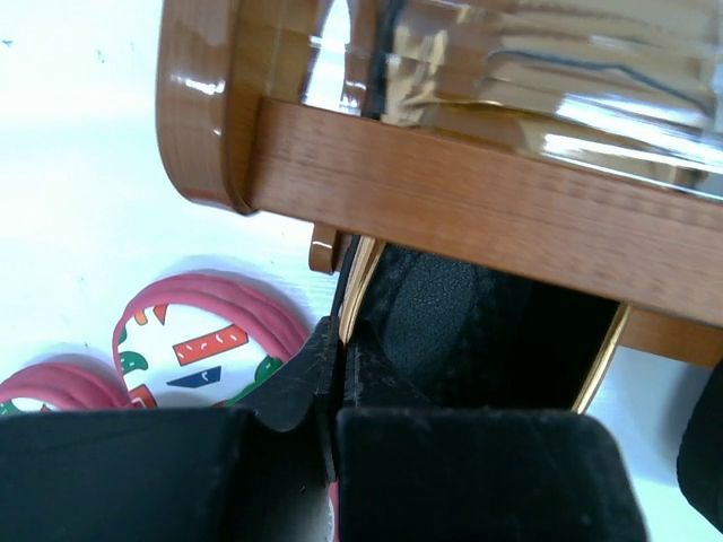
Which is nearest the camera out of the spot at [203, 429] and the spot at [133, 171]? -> I'd say the spot at [203, 429].
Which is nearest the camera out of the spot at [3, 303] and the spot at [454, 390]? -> I'd say the spot at [454, 390].
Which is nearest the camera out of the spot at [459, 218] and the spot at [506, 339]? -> I'd say the spot at [459, 218].
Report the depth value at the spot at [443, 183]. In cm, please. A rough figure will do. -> Somewhere near 7 cm.
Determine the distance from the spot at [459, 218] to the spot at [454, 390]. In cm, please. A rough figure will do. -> 11 cm
